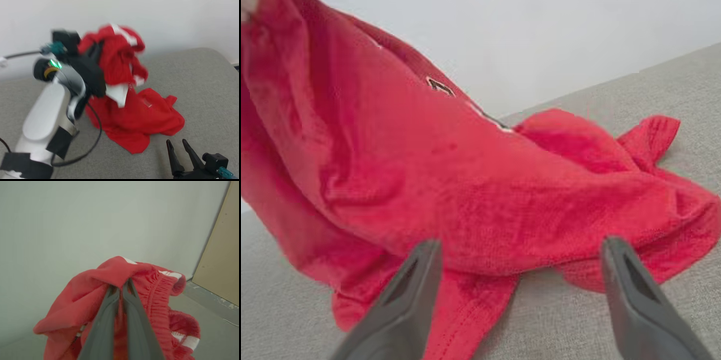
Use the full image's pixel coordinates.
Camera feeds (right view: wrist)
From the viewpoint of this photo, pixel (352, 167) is 21 centimetres away.
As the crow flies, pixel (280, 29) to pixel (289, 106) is 3 centimetres.
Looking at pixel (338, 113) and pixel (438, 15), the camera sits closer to pixel (338, 113).
